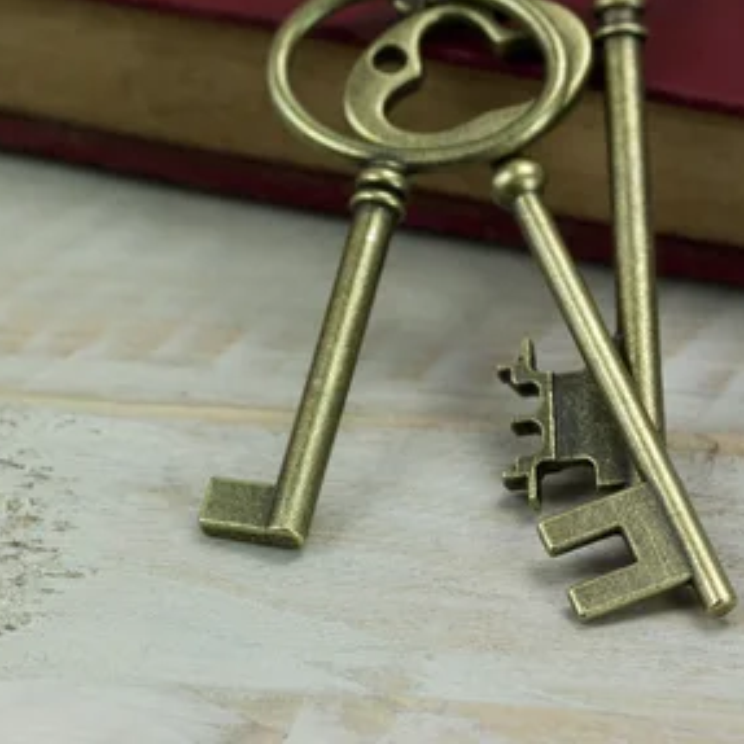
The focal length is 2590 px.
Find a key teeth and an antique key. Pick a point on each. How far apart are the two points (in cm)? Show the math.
Key teeth: at (553, 431), depth ≈ 25.5 cm
Antique key: at (626, 159), depth ≈ 26.8 cm
Offset across the image ≈ 2.9 cm
Depth offset = 26.8 − 25.5 = 1.3 cm
Distance = √(offset across the image² + depth offset²) = √(2.9² + 1.3²) = 3.2 cm
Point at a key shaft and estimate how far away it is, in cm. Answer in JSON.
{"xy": [631, 174], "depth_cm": 26.7}
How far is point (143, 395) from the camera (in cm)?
27.3
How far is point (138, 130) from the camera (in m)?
0.307
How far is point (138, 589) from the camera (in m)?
0.247
